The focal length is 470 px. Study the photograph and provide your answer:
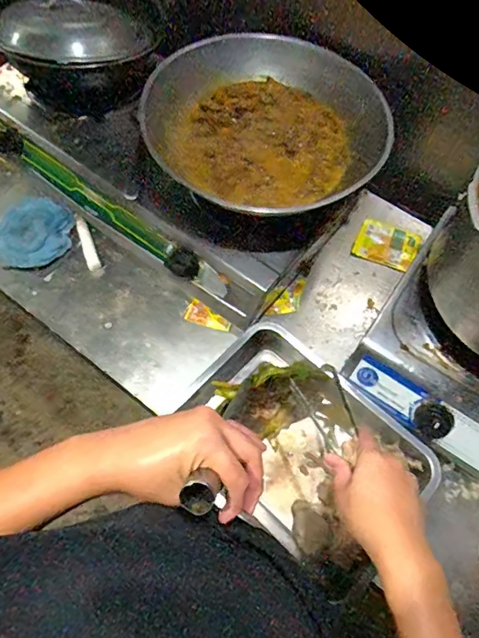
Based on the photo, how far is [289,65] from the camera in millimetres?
825

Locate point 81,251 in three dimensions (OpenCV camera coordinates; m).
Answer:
(-0.281, -0.120, 0.836)

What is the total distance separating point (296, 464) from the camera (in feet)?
2.344

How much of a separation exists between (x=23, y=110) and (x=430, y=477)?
0.953m

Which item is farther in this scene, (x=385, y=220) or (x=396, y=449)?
(x=385, y=220)

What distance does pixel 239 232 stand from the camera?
0.745 m

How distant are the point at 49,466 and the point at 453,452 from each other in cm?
55.7

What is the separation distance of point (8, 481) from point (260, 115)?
68.6cm

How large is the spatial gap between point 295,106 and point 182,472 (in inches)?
27.16

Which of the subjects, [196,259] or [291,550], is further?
[196,259]

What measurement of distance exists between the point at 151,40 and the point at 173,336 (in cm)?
53.4

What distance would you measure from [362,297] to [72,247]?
52.6 centimetres

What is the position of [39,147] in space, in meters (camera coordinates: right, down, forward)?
(-0.355, -0.304, 0.832)

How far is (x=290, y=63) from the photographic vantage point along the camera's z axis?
0.824 metres

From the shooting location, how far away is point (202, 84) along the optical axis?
80.0 centimetres

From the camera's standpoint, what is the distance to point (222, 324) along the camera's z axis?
0.793 meters

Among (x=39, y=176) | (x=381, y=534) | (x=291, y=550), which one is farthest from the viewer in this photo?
(x=39, y=176)

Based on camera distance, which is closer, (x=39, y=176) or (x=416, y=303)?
(x=416, y=303)

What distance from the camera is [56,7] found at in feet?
2.623

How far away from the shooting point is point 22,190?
88.7 centimetres

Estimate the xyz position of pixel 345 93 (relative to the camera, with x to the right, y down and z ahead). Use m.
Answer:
(0.188, -0.398, 0.830)

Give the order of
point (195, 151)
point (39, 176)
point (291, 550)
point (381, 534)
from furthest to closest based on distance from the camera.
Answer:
point (39, 176)
point (195, 151)
point (291, 550)
point (381, 534)

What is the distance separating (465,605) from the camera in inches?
24.74
